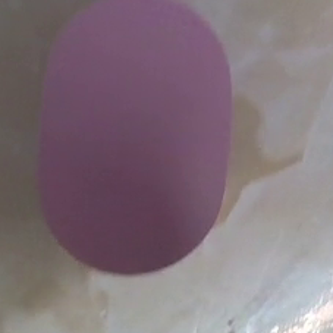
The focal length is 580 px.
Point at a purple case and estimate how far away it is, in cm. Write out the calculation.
Pixel: (132, 129)
Opposite edges: (39, 130), (230, 137)
Apparent size = √((230 − 39)² + (137 − 130)²) = 191 px
True size ≈ 4.0 cm
Depth = focal length × true size / apparent size = 580 × 4.0 / 191 = 12.1 cm
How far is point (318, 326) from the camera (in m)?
0.155
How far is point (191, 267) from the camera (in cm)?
14.7
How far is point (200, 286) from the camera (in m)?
0.147
